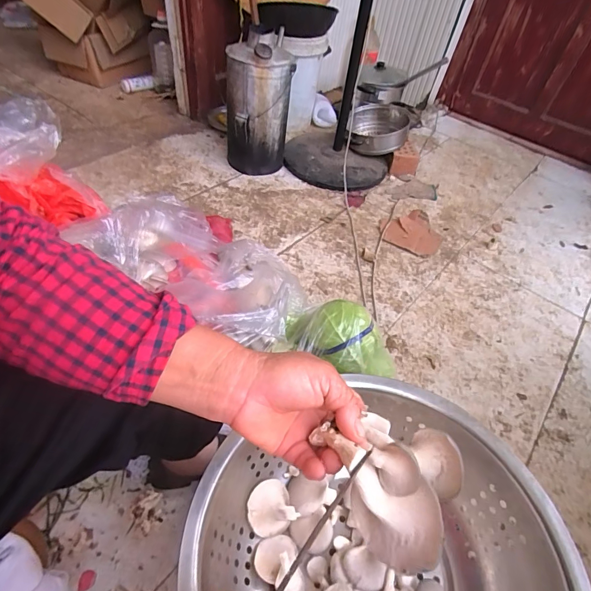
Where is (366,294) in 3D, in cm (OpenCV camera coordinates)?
(20.0, -0.3, 104.7)

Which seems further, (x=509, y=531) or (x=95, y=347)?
(x=509, y=531)

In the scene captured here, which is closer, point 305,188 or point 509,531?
point 509,531

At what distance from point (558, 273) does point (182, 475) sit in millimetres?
1196

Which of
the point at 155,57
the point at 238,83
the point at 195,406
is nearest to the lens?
the point at 195,406

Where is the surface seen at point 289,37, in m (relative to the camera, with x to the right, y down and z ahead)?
(-0.020, -0.890, 1.284)

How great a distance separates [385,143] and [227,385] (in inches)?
50.61

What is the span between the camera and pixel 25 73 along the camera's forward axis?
5.219ft

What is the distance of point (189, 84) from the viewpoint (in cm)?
141.7

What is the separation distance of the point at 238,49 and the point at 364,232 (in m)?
0.659

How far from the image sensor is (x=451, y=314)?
1.021 meters

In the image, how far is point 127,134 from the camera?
139.3 cm

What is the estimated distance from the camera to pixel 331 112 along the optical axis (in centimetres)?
159.3

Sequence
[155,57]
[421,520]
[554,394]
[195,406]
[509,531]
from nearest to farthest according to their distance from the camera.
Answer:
[421,520] → [195,406] → [509,531] → [554,394] → [155,57]

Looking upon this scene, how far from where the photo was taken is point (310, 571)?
1.378ft

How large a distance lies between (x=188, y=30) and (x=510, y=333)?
54.80 inches

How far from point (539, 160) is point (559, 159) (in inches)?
3.88

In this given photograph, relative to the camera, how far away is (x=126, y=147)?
1.344 metres

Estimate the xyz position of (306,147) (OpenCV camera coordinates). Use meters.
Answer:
(0.041, -0.574, 1.448)

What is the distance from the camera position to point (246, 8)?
1252mm

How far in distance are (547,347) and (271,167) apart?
1.010 metres

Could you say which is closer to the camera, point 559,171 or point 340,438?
point 340,438

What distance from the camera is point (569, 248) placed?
4.077 ft
